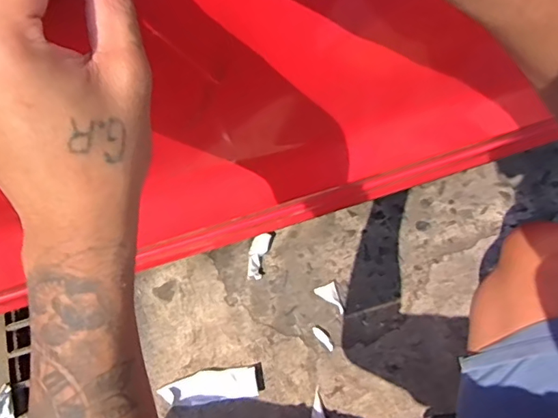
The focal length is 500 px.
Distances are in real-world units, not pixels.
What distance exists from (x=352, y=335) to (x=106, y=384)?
1.925ft

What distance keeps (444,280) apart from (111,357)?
67.6 centimetres

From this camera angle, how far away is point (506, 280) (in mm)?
558

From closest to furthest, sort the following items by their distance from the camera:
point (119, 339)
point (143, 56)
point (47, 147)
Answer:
point (47, 147)
point (143, 56)
point (119, 339)

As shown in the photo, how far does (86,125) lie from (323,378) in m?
0.634

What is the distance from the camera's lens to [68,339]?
0.676 ft

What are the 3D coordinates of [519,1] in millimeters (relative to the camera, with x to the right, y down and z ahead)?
(85, -74, 187)

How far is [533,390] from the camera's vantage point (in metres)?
0.476

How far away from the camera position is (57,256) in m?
0.200

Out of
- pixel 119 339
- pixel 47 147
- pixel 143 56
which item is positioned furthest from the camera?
pixel 119 339

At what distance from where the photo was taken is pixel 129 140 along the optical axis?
0.630 feet

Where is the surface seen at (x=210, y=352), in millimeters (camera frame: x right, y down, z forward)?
(-106, 217, 746)

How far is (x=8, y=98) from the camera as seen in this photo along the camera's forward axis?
0.159m

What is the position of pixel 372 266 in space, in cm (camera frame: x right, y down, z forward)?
(14.7, 9.2, 81.4)

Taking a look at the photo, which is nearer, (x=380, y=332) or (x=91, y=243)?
(x=91, y=243)

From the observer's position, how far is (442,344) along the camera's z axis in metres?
0.758

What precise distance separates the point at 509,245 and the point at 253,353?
381mm

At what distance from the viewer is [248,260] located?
0.820 metres

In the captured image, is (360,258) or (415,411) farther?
(360,258)

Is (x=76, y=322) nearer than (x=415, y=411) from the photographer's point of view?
Yes

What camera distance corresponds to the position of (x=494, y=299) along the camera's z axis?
22.06 inches

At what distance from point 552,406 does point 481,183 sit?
0.495m

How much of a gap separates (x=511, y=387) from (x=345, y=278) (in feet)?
1.125
